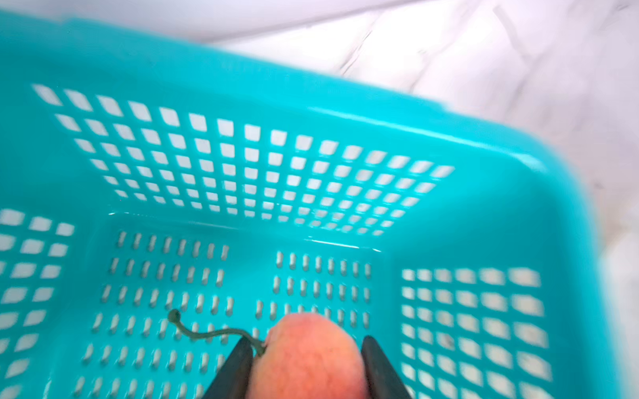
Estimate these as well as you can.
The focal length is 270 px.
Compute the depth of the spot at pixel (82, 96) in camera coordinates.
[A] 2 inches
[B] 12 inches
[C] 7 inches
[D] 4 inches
D
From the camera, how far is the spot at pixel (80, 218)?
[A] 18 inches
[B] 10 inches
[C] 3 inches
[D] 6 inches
D
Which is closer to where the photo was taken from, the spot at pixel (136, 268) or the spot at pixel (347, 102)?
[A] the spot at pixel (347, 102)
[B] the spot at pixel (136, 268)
A
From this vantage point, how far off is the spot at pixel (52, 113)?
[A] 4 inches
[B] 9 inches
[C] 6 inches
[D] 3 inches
A
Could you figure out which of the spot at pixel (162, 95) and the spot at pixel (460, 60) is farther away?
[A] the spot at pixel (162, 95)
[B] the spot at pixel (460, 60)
B
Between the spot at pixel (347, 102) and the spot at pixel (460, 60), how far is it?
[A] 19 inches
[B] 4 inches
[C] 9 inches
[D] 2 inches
C
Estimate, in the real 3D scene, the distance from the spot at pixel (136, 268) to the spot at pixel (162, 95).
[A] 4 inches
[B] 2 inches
A
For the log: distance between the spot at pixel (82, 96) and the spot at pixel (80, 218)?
3 inches
